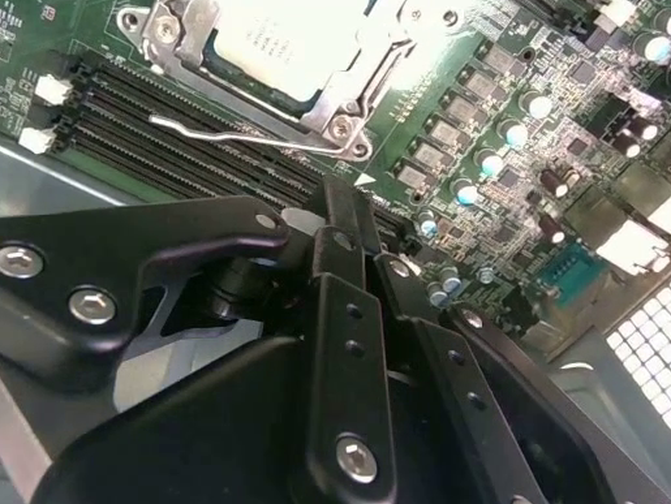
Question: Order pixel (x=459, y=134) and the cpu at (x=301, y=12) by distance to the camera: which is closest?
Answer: Pretty sure it's the cpu at (x=301, y=12).

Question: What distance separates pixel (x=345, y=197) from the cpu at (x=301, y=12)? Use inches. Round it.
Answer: The distance is about 3in.

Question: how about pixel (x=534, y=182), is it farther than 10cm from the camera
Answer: yep

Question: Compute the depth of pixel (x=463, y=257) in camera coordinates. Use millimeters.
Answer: It's 234mm away.

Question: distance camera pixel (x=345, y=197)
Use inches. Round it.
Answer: Looks like 6in.

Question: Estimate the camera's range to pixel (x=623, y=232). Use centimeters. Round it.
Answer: It's roughly 20cm from the lens.

